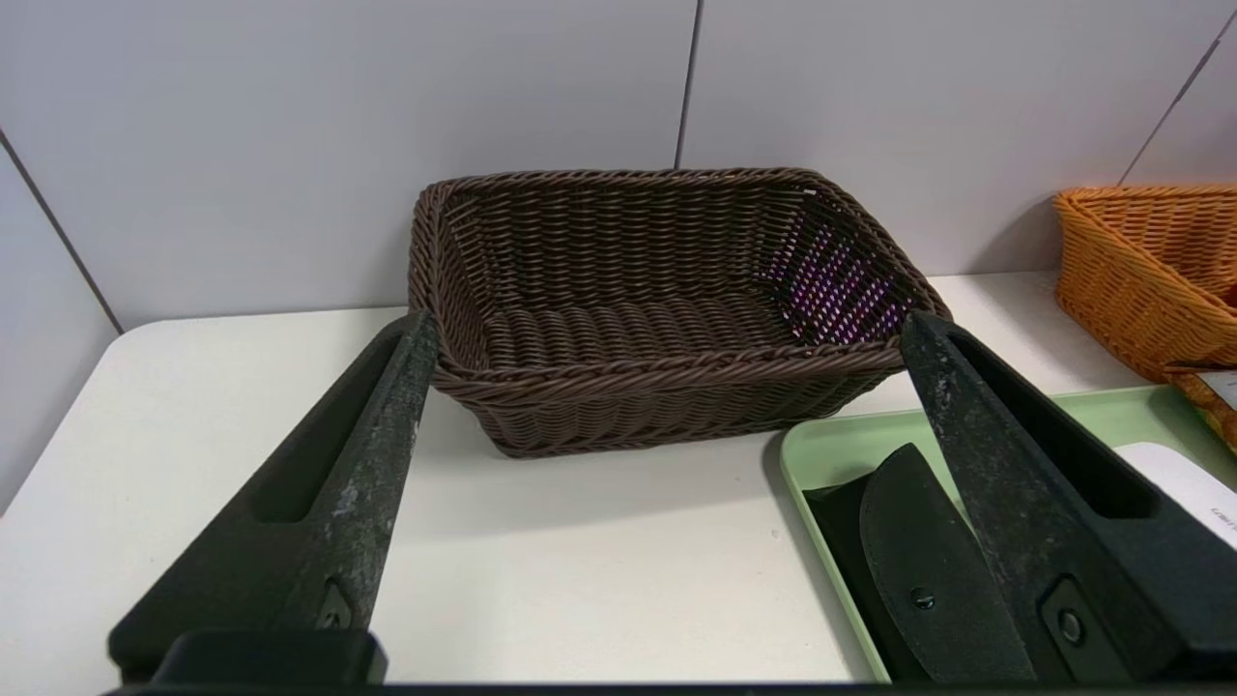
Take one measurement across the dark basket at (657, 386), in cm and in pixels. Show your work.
True size ≈ 19.0 cm
Edge pixels: (667, 170), (693, 441)
Size in the image = √((693 − 667)² + (441 − 170)²) = 272 px
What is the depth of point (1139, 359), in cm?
47.1
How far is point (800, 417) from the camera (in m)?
0.398
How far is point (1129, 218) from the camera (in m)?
0.534
